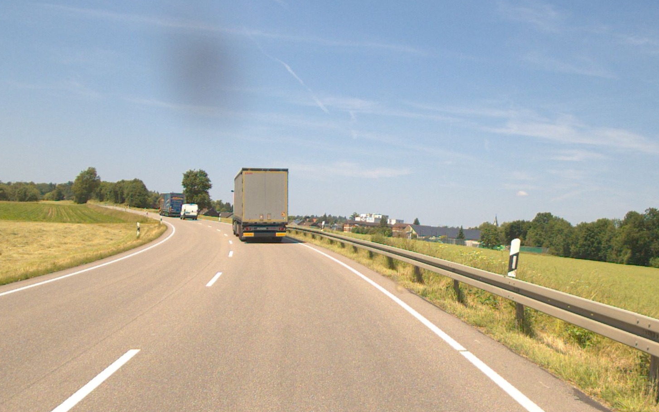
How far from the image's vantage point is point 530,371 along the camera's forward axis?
7.32 meters

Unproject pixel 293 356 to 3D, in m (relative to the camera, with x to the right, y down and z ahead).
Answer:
(-0.40, 1.60, 8.16)

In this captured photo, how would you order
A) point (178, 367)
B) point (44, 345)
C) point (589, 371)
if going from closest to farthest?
point (589, 371), point (178, 367), point (44, 345)

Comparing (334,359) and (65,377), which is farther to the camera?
(334,359)

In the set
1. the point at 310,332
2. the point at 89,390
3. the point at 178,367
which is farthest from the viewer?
the point at 310,332

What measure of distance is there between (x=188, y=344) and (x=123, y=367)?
56.7 inches

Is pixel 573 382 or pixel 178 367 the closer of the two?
pixel 573 382

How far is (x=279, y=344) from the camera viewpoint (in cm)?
893

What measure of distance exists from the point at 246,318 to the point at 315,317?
107 cm

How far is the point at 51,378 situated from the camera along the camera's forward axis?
23.2ft

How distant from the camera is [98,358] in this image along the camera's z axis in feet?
26.3

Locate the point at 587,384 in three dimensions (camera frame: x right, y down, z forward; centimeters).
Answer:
(241, 159, 680)

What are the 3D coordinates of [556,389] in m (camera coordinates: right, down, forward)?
(2.04, 1.57, 6.53)

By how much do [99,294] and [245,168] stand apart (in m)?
24.9

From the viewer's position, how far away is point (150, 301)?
1355 centimetres

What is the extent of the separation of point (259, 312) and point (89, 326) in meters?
2.75

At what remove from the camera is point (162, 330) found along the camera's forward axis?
10.0 metres

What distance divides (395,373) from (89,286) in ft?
36.0

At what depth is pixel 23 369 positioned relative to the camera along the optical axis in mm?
7397

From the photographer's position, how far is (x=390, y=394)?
644cm

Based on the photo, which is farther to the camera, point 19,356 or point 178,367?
point 19,356

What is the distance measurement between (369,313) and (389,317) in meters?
0.55

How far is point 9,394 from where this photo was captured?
20.9 feet
